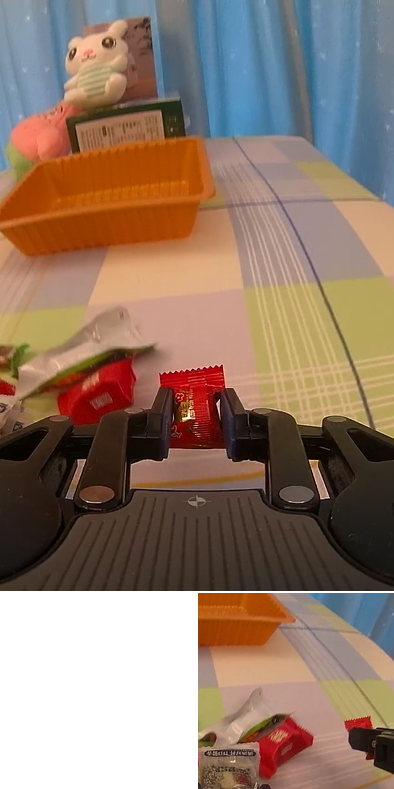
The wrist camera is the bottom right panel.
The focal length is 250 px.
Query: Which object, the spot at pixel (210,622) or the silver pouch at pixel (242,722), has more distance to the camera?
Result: the spot at pixel (210,622)
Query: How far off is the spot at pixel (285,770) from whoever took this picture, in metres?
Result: around 0.232m
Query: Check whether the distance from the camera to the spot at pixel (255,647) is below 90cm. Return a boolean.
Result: true
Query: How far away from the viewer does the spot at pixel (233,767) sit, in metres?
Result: around 0.146m
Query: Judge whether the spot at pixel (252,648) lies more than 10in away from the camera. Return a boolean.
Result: true
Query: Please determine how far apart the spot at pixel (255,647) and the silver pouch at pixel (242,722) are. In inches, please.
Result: around 7.8in
